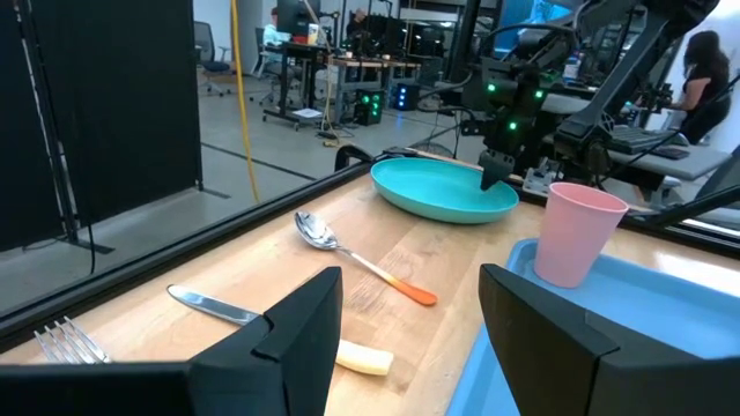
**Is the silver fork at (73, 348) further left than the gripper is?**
Yes

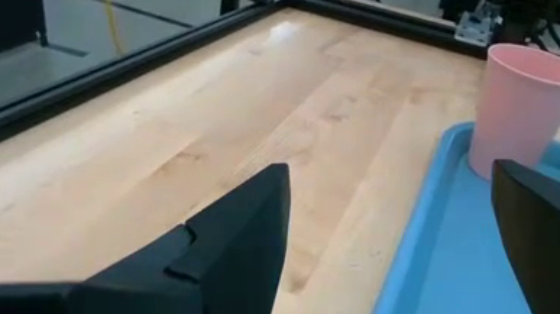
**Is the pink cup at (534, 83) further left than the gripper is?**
No

